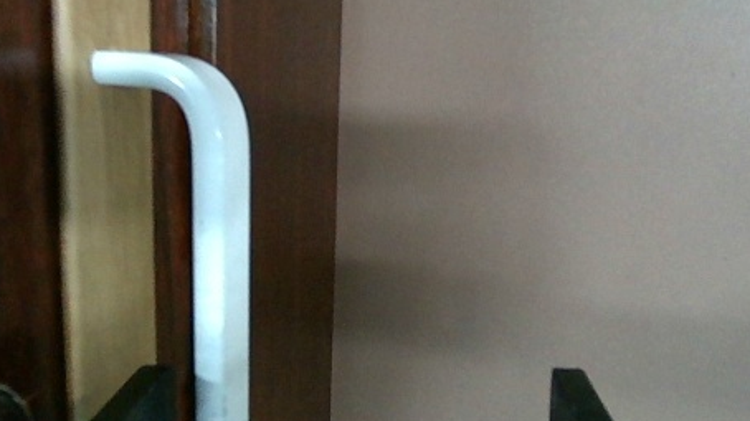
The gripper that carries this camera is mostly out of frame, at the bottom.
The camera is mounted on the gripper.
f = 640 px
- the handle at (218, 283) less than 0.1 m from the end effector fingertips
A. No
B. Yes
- B.
